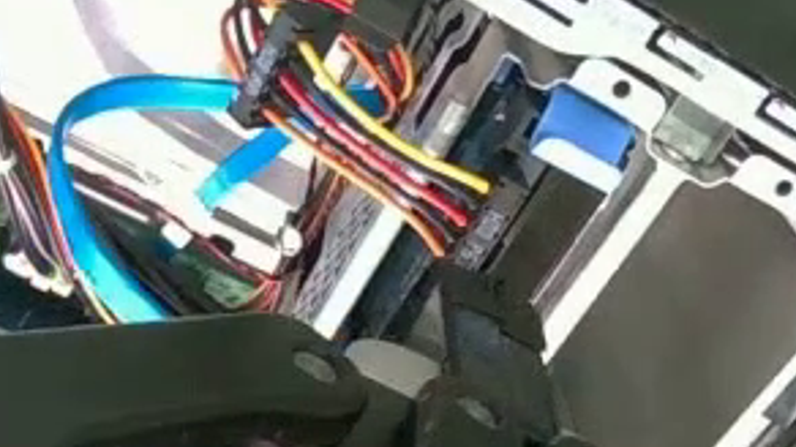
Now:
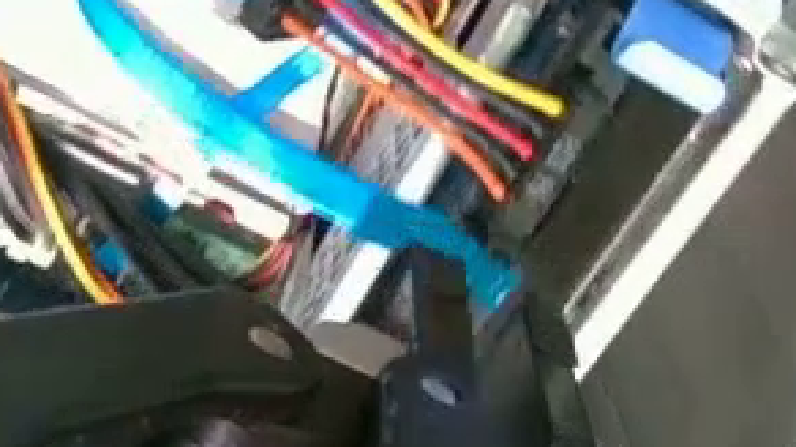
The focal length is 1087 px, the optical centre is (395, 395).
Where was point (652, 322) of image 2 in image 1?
[607, 351]
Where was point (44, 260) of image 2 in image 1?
[64, 290]
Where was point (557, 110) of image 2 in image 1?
[486, 189]
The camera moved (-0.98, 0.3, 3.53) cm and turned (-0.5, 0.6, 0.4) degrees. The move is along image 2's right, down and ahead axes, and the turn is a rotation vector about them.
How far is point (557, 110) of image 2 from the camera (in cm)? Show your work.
In image 1: (486, 189)
Lens distortion: small
With the camera's turn undone = (486, 189) rotated by (0.5, -0.6, -0.4) degrees = (473, 179)
Disparity in x = 473 − 557 = -84 px
Pixels from centre = 473 − 395 = 78 px
Depth = (focal length × move right − pixels from centre × move ahead) ÷ disparity = (1087 × (-0.98) − 78 × 3.53) ÷ (-84) = (-1065.26 − 275.34) ÷ (-84) = -1340.6 ÷ (-84) = 16.0 cm
